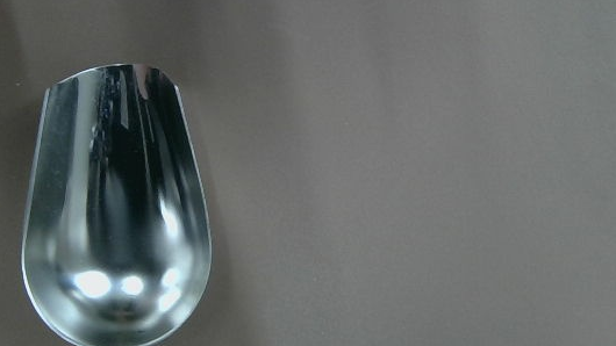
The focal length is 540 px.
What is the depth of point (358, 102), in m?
0.300
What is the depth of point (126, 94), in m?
0.288
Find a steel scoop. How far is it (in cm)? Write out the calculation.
Pixel: (114, 211)
Opposite edges: (22, 247), (210, 247)
Apparent size = 210 − 22 = 188 px
True size ≈ 9.6 cm
Distance = focal length × true size ÷ apparent size = 540 × 9.6 ÷ 188 = 27.6 cm
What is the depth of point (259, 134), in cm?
30.3
